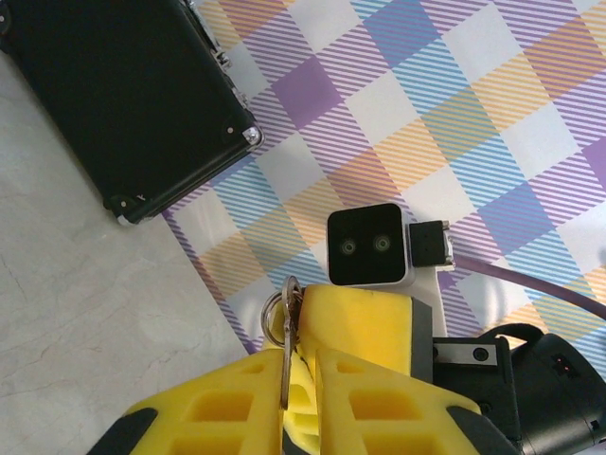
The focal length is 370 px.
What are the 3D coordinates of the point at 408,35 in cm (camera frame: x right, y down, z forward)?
(17.4, -30.4, 58.0)

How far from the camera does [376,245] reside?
0.192m

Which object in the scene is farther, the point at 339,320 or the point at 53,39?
the point at 53,39

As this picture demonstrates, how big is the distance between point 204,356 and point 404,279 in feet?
1.225

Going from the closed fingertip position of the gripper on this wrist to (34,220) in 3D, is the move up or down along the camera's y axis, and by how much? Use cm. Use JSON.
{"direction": "up", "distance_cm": 4.3}

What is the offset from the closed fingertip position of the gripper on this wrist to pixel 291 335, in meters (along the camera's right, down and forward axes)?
(-0.002, -0.008, 0.002)

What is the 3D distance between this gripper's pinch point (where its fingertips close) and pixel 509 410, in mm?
98

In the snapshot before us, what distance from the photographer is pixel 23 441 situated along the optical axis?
245mm

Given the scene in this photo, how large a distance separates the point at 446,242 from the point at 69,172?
0.436m

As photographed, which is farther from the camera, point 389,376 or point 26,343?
point 26,343

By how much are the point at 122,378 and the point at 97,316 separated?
6.5cm

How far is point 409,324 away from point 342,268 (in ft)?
0.291

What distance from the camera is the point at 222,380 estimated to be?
7.3cm

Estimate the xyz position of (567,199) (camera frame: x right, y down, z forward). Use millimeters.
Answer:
(423, -46, 577)

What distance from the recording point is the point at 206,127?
0.421 m

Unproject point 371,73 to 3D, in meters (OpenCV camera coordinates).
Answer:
(0.118, -0.248, 0.593)

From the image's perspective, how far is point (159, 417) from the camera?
6.1cm

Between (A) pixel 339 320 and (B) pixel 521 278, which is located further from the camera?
(B) pixel 521 278

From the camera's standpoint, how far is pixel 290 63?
608mm

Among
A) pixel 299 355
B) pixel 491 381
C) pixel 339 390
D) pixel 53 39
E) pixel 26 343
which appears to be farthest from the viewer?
pixel 53 39

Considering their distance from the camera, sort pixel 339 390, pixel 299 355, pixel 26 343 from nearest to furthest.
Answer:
pixel 339 390 < pixel 299 355 < pixel 26 343

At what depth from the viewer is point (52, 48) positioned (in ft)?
1.414

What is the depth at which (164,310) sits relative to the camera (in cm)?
46.0

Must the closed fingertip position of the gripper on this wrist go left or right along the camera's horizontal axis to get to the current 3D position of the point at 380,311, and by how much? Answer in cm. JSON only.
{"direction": "right", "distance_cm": 2.3}

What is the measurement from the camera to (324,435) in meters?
0.065

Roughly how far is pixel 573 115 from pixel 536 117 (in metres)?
0.053

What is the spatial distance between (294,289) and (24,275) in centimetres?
30.9
